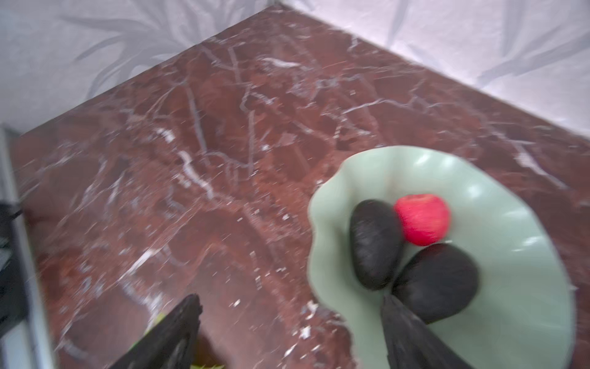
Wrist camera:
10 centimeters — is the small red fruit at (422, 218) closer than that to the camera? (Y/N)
N
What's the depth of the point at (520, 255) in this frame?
about 20.3 centimeters
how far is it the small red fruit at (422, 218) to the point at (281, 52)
about 44.8 centimeters
